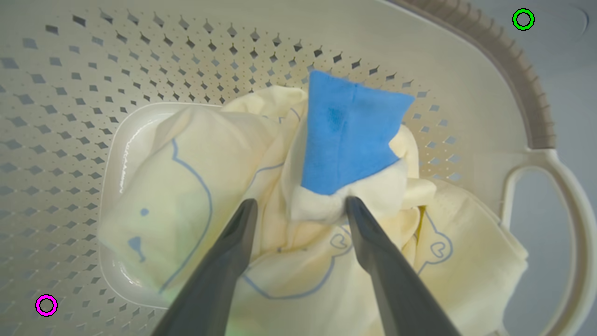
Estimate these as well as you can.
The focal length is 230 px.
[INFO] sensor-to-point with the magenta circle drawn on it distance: 0.106 meters
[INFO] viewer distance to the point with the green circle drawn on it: 0.276 meters
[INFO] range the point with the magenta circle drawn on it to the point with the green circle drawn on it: 0.517 meters
